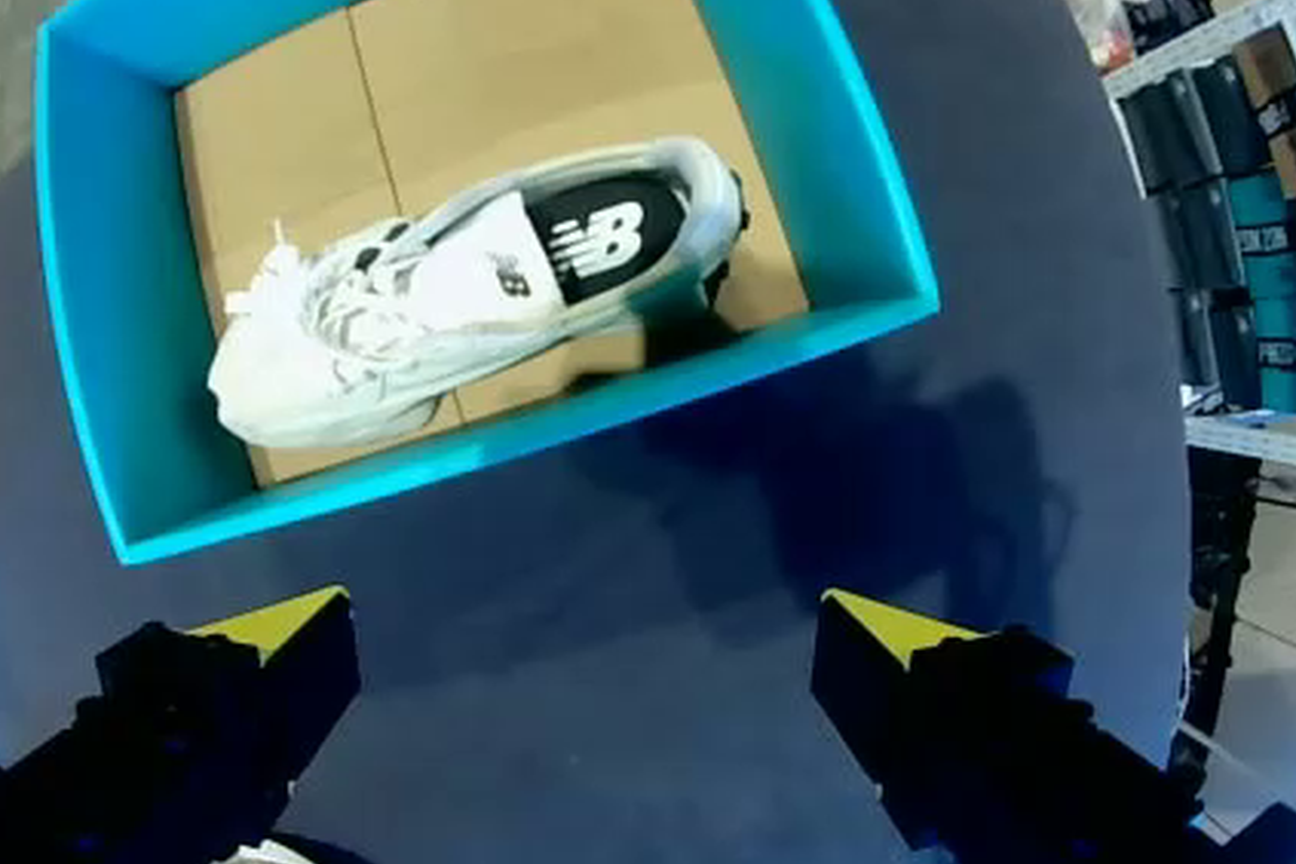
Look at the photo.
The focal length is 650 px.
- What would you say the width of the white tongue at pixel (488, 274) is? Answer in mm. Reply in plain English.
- The span of the white tongue at pixel (488, 274) from edge to edge is 45 millimetres.
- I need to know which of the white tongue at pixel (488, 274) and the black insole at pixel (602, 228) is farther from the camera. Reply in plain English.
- Comparing how far the white tongue at pixel (488, 274) and the black insole at pixel (602, 228) are from the camera, the farther is the black insole.
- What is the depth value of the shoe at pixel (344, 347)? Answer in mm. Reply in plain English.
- In camera coordinates, the shoe at pixel (344, 347) has a depth of 275 millimetres.
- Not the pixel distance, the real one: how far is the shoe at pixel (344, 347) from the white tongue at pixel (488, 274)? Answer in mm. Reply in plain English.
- Straight-line distance, the shoe at pixel (344, 347) to the white tongue at pixel (488, 274): 75 millimetres.
